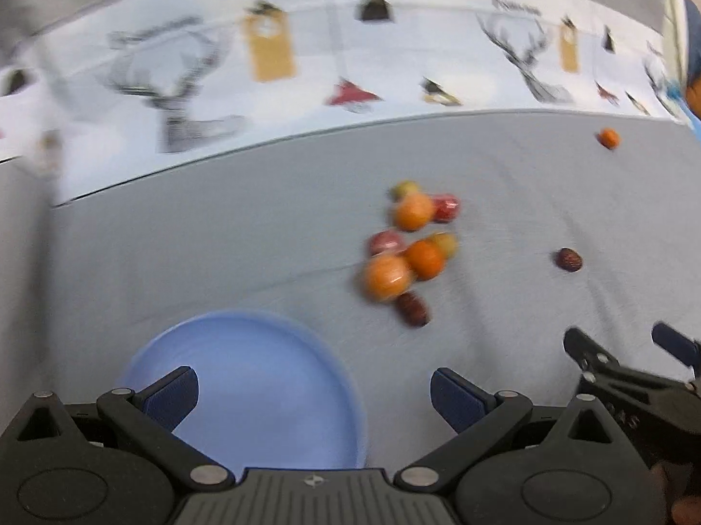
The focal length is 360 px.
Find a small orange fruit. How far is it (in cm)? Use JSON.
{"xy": [610, 138], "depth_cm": 45.1}
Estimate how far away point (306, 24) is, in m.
0.43
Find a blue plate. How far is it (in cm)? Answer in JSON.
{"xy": [250, 362], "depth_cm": 29.4}
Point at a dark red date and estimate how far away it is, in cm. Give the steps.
Pixel: (413, 309)
Endpoints: (400, 295), (425, 325)
Size in pixels = sqrt((425 - 400)**2 + (325 - 295)**2) = 39 px
True size ~ 3.5 cm
Depth = focal length * true size / size in pixels = 360 * 3.5 / 39 = 32.3 cm
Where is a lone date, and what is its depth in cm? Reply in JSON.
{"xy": [569, 259], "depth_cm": 33.1}
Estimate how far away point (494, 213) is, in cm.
38.2
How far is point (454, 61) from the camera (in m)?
0.50
